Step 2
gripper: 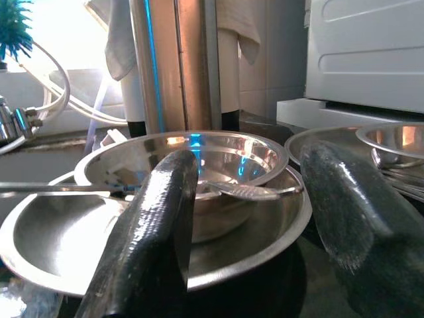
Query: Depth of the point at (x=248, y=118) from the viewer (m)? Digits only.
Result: 0.514
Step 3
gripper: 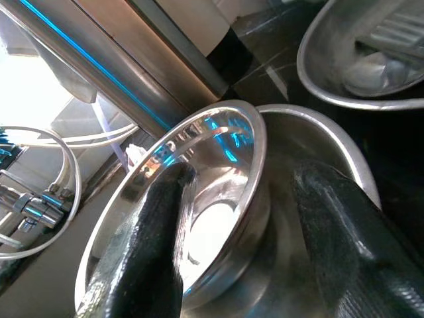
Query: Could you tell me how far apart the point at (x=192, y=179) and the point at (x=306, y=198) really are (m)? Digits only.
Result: 0.037
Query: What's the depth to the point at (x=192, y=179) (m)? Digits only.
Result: 0.088
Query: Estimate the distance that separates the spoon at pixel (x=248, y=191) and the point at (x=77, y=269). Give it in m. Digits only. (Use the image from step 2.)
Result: 0.101
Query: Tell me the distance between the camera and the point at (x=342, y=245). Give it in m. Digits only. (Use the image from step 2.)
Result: 0.068
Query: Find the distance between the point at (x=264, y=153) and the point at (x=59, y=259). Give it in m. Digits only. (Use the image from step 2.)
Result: 0.146
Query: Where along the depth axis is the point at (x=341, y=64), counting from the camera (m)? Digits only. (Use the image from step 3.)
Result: 0.164
